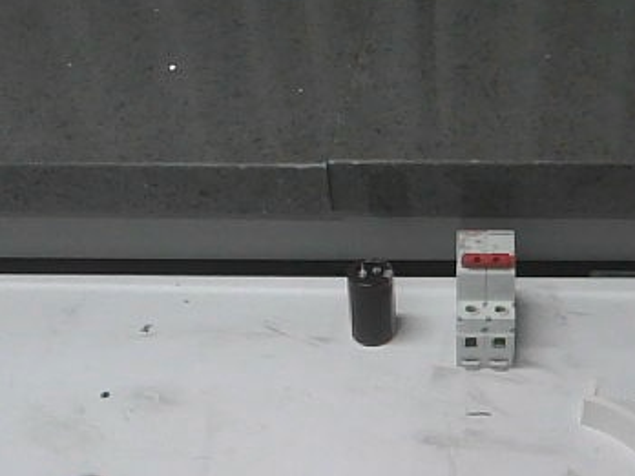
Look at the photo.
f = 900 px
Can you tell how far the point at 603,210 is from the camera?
Somewhere near 57.8 cm.
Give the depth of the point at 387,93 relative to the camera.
The camera is 66.8 cm from the point at 387,93.
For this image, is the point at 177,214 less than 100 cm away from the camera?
yes
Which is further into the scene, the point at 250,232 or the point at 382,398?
The point at 250,232 is the more distant one.
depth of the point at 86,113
It's roughly 68.1 cm from the lens.
